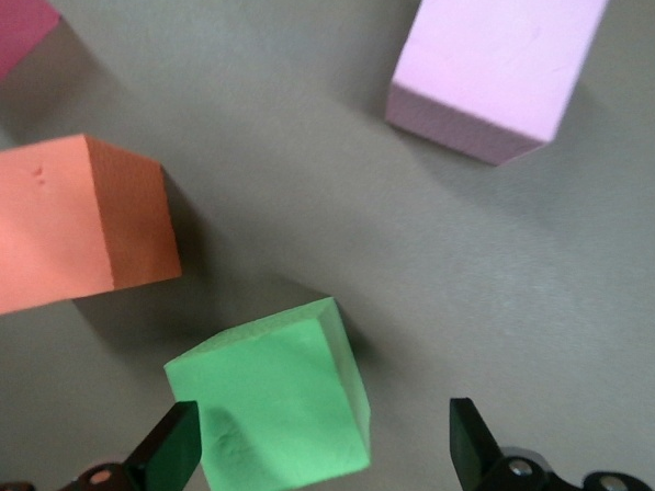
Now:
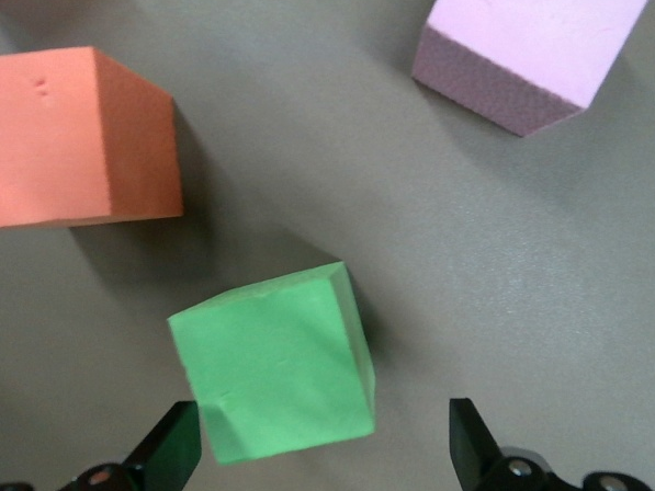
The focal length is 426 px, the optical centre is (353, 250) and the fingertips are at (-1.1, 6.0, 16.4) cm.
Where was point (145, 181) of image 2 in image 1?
[143, 250]
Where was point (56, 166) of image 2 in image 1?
[58, 249]
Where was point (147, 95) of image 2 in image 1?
[138, 168]
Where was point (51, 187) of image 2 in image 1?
[55, 270]
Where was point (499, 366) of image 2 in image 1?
[503, 386]
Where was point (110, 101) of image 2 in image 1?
[104, 181]
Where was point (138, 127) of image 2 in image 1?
[132, 201]
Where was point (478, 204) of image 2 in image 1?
[464, 233]
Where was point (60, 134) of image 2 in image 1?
[60, 219]
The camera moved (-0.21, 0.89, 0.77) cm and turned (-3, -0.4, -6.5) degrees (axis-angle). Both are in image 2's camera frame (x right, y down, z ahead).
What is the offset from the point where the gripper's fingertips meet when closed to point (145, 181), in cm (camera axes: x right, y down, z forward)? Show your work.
In image 1: (143, 250)
Lens distortion: small
With the camera's turn undone = (143, 250) rotated by (3, 0.4, 6.5) degrees = (149, 204)
Parallax in y = 204 - 181 = 23 px
Pixels from centre = 204 - 250 = -46 px
Depth = (focal length · move down - pixels from centre · move ahead) / parallax = (426 · 0.89 - (-46) · 0.77) / 23 = (379.14 - (-35.42)) / 23 = 414.56 / 23 = 18.0 cm
Right of the camera = (x - centre x) · depth / focal length = (145 - 353) · 18.0 / 426 = -8.8 cm
Down from the camera = (y - centre y) · depth / focal length = (181 - 250) · 18.0 / 426 = -2.9 cm
Offset = (right, down, depth) - fingertips = (-8.8, -2.9, 18.0) - (-1.1, 6.0, 16.4) = (-7.7, -8.9, 1.6) cm
Between the fingers? no
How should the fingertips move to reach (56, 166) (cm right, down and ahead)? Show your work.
In image 1: (58, 249)
Lens distortion: small
With the camera's turn undone = (58, 249) rotated by (3, 0.4, 6.5) degrees = (65, 194)
Parallax in y = 194 - 166 = 28 px
Pixels from centre = 194 - 250 = -56 px
Depth = (focal length · move down - pixels from centre · move ahead) / parallax = (426 · 0.89 - (-56) · 0.77) / 28 = (379.14 - (-43.12)) / 28 = 422.26 / 28 = 15.1 cm
Right of the camera ≈ -10.7 cm
Down from the camera ≈ -3.0 cm
Offset = (right, down, depth) - fingertips = (-10.7, -3.0, 15.1) - (-1.1, 6.0, 16.4) = (-9.6, -9.0, -1.3) cm
Between the fingers? no
